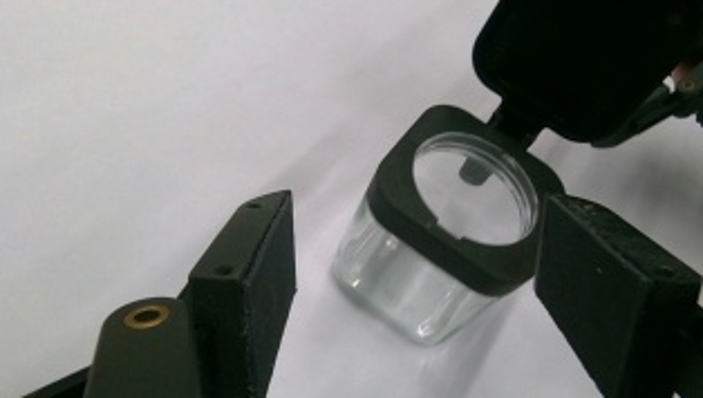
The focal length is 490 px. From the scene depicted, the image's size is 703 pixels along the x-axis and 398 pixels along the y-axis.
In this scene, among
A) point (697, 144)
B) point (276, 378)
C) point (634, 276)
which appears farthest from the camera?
point (697, 144)

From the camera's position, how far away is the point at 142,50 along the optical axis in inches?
11.99

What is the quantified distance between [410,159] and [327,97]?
0.468 ft

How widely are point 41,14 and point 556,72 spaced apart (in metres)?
0.293

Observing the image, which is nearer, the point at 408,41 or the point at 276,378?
the point at 276,378

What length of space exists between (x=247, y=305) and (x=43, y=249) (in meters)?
0.190

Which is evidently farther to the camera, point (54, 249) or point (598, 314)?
point (54, 249)

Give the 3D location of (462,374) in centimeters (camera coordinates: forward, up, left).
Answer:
(23.6, -8.7, -5.5)

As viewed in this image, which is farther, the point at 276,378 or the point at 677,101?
the point at 677,101

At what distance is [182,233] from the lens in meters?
0.240

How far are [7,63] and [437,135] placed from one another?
23.7 centimetres

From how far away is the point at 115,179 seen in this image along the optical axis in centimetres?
24.8

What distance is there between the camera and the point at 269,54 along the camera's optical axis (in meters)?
0.333

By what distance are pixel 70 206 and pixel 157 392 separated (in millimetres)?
210

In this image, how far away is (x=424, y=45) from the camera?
15.19 inches

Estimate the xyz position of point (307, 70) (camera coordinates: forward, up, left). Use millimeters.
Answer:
(333, 86, 29)

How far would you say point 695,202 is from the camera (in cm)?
36.8

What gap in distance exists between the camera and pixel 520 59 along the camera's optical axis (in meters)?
0.212

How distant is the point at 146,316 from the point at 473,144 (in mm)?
174

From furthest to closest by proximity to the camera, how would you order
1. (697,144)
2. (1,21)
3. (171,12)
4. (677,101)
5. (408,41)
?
(697,144) > (408,41) > (171,12) > (1,21) > (677,101)

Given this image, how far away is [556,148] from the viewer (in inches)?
14.11

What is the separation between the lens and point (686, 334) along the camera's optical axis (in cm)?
7.1

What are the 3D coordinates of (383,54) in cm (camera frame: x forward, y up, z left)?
(36.6, 10.7, -2.5)
